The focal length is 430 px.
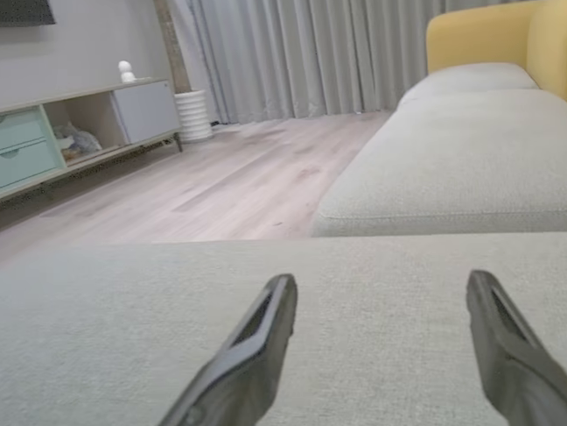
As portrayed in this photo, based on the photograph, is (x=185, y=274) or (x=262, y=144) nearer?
(x=185, y=274)

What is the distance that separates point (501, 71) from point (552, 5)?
343mm

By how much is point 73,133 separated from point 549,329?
2930mm

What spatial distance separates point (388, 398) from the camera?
0.738 feet

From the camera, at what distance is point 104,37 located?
3.200 m

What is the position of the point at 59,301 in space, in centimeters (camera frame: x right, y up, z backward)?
(-21.0, -8.5, -45.2)

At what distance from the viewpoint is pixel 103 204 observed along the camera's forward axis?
2319mm

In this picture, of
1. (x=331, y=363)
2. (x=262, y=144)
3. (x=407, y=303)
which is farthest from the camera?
(x=262, y=144)

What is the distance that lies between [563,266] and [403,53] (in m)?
3.553

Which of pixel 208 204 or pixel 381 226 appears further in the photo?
pixel 208 204

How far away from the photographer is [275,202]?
1857mm

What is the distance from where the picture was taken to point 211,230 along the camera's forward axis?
1.680 m

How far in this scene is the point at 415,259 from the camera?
374 mm

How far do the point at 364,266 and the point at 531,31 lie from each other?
8.029 feet

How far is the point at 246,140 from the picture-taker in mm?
3350

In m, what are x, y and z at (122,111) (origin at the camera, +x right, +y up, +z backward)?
(-0.928, 0.587, -2.846)

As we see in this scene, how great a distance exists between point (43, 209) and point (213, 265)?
7.380 ft

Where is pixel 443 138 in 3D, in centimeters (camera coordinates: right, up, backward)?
(31.2, 14.8, -82.4)

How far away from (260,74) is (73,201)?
2.144m

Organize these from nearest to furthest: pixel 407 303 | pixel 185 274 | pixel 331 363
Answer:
pixel 331 363
pixel 407 303
pixel 185 274

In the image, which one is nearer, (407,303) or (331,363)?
(331,363)

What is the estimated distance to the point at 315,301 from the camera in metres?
0.336

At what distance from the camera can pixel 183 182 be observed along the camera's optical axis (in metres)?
2.465
